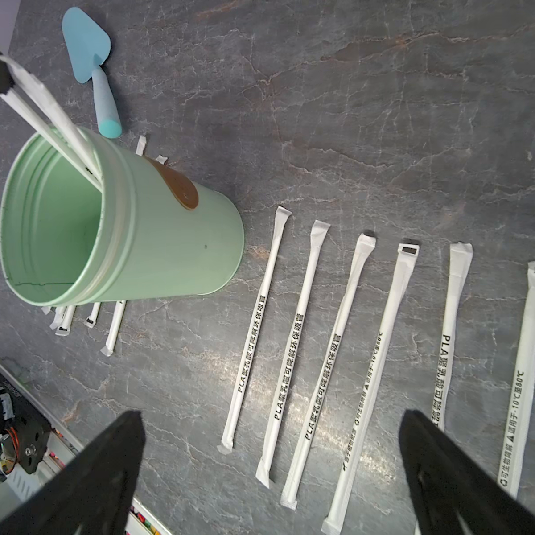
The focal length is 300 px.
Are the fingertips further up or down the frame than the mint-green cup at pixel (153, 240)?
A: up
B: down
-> B
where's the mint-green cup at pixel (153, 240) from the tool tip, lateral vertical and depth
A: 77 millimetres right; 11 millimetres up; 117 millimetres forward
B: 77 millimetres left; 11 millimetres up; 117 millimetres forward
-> B
